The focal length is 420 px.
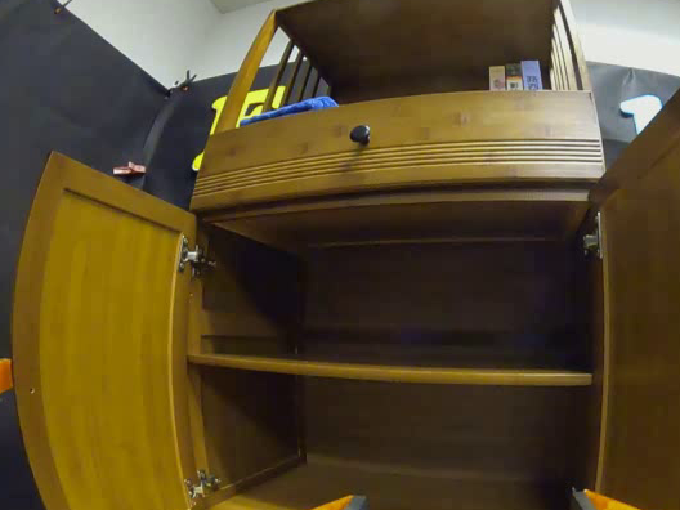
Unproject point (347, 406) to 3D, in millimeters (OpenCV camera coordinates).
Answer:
(2, 345, 794)

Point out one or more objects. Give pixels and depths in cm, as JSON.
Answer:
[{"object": "brown wooden double-door shoe cabinet", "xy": [411, 148], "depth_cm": 48.8}]

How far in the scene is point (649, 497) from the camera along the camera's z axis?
0.185 metres

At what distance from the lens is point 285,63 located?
2.837 ft

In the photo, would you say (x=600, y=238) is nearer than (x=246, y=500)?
Yes

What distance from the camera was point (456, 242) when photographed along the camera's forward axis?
73.3 cm

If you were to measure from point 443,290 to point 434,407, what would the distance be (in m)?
0.260

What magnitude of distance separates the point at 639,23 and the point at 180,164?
6.176 feet

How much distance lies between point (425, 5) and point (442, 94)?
16.72 inches

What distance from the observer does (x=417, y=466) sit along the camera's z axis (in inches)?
27.73

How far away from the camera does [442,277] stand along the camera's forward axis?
0.730m

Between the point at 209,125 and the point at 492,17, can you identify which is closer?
the point at 492,17

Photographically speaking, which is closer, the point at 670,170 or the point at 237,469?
the point at 670,170

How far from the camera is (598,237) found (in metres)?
0.366

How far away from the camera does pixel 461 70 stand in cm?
92.6

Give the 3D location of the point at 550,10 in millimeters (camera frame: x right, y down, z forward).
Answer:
(368, -601, 642)

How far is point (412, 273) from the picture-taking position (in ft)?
2.472

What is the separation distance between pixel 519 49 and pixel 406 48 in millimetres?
264
